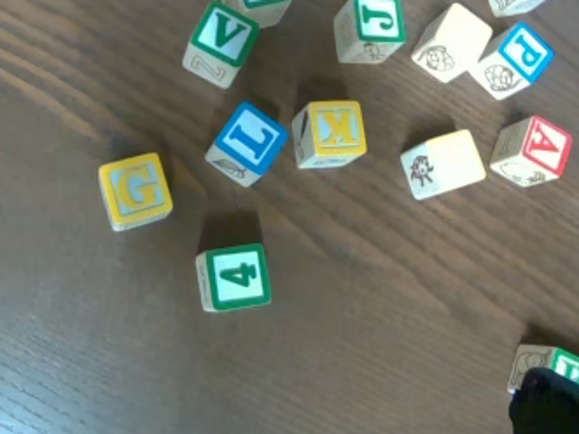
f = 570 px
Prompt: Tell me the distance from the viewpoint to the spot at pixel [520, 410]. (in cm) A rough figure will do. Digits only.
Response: 10

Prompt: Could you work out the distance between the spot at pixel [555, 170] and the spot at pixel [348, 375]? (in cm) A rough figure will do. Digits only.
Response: 17

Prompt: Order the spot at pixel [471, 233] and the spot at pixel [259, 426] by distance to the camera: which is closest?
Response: spot at pixel [259, 426]

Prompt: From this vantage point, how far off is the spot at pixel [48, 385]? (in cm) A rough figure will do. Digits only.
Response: 27

